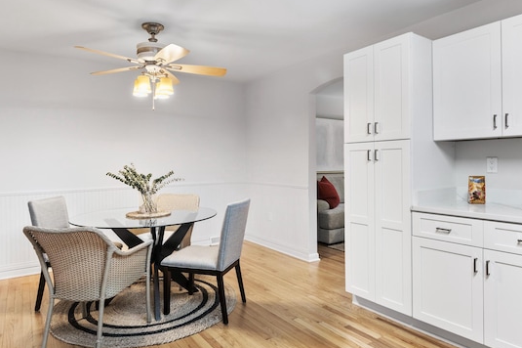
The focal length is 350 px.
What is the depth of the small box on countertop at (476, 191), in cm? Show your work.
Endpoints: (476, 175), (476, 204)
True size ≈ 21.1 cm
Size in pixels = 204 − 175 = 29 px
Distance = focal length × true size / size in pixels = 350 × 21.1 / 29 = 254.7 cm
